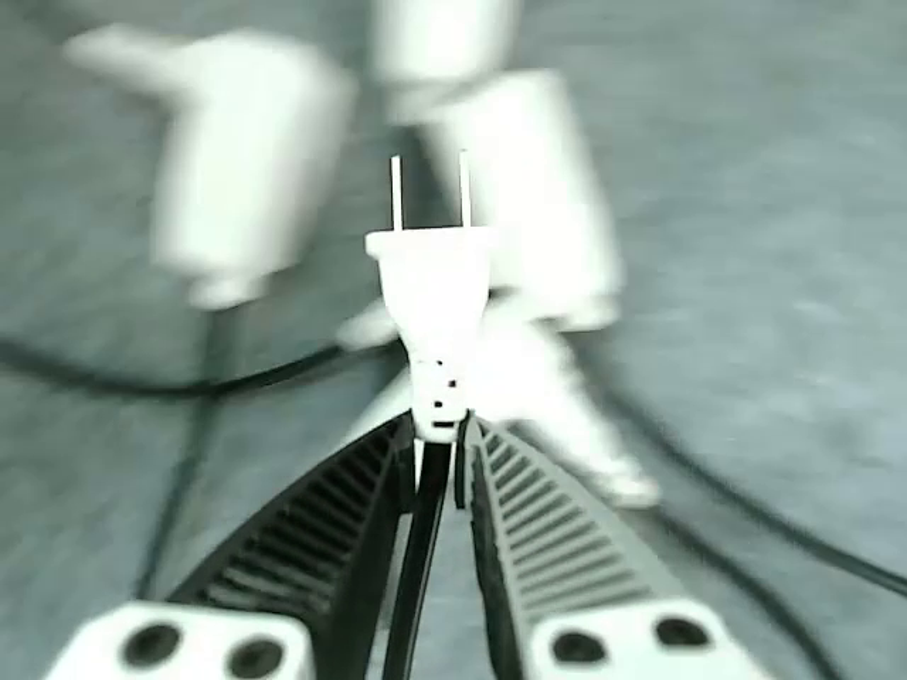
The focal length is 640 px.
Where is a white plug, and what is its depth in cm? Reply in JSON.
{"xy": [262, 105], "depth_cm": 13.0}
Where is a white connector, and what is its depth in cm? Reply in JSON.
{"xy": [435, 269], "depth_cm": 11.4}
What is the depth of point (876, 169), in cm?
14.3
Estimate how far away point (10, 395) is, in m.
0.180
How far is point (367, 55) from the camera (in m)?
0.154
